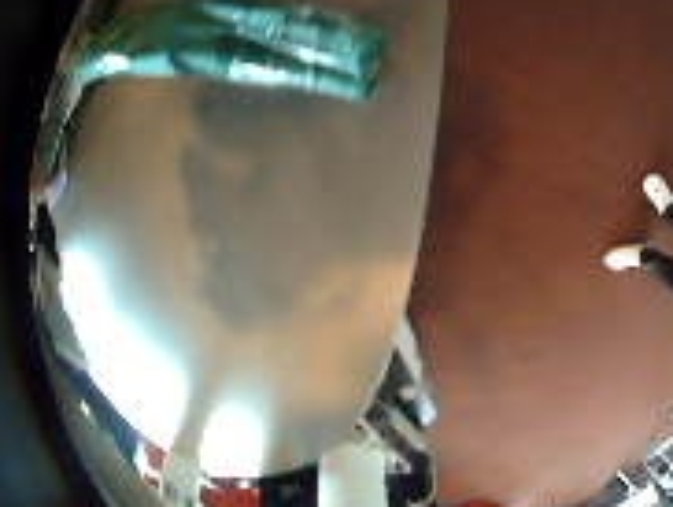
* **distance from camera to point [545, 53] (metres):** 0.540
* **point [360, 346] observed depth (metres):** 0.204
* **viewer distance to point [541, 94] (metres):** 0.595
* **foreground pick, point [589, 231] vs point [512, 434]:** point [589, 231]
* **point [541, 120]–point [360, 346] distance (metres):** 0.846
* **measured depth of point [282, 149] (metres):** 0.156
* **point [541, 120] camera distance (metres):** 0.625
